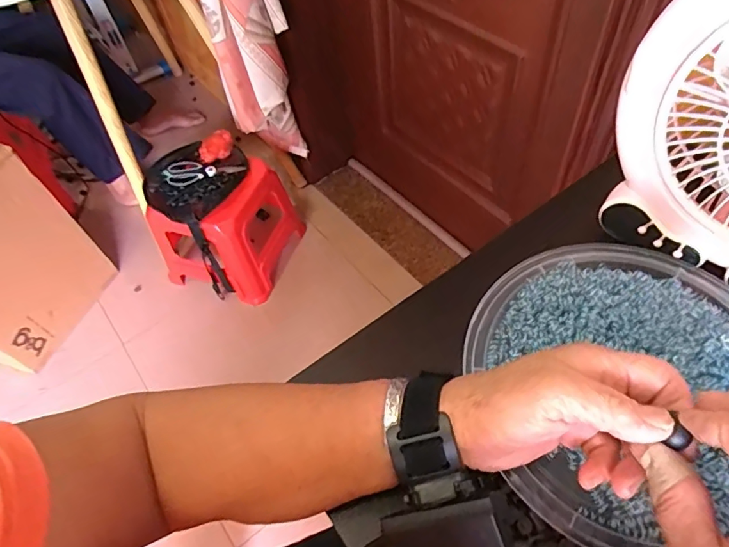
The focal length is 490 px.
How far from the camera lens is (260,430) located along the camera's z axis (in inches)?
11.65

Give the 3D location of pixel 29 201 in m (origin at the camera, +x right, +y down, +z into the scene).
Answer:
(-0.796, -0.173, 1.208)

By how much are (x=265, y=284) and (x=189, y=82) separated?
1.190m

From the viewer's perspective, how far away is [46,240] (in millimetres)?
1278

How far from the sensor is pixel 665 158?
36.8cm

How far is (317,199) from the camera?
1.516m

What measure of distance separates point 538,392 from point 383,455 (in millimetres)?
95

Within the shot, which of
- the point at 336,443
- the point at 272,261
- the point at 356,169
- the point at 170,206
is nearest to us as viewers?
the point at 336,443

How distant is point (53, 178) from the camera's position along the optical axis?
181.1 centimetres

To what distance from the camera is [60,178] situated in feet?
5.897

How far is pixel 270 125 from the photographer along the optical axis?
1.395 metres

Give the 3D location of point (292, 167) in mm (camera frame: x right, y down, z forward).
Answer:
(-232, -343, 1587)

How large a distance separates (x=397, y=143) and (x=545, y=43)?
67.7 centimetres

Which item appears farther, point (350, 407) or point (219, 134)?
point (219, 134)

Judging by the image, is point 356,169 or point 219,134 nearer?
point 219,134

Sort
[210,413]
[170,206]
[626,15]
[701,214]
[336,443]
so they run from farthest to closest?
[170,206] → [626,15] → [701,214] → [210,413] → [336,443]

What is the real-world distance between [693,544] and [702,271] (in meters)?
0.266

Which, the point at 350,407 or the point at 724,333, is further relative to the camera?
the point at 724,333

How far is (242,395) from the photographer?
318 millimetres

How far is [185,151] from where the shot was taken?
1314mm

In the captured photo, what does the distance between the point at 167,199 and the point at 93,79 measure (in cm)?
30.9

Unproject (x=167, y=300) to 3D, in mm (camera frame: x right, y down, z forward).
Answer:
(-570, 77, 1451)

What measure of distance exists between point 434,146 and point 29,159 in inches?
54.05
